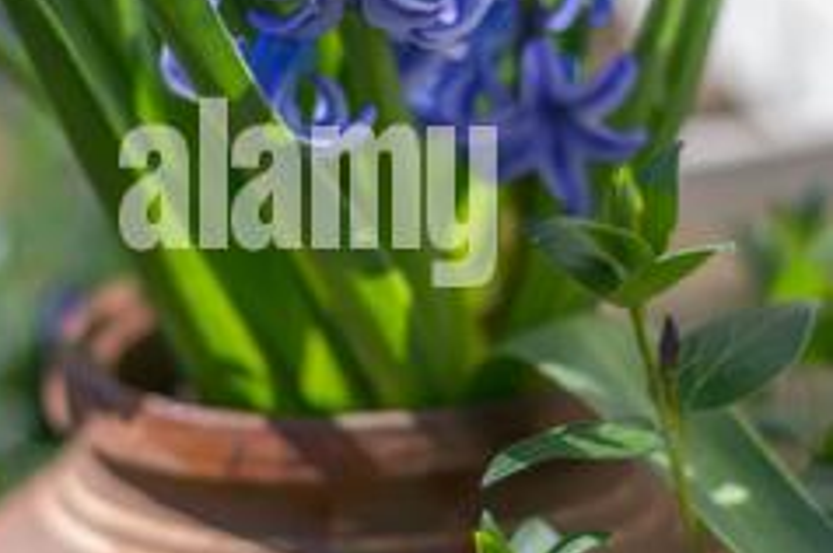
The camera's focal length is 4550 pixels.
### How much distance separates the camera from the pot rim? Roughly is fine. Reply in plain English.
Relative to the camera, the pot rim sits at a depth of 4 ft.

